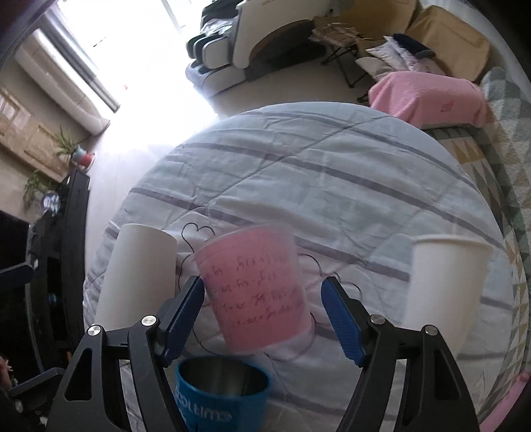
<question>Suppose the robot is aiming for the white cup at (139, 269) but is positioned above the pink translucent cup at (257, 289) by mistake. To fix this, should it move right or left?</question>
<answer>left</answer>
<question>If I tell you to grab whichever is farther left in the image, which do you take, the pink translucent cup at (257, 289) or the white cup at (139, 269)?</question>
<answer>the white cup</answer>
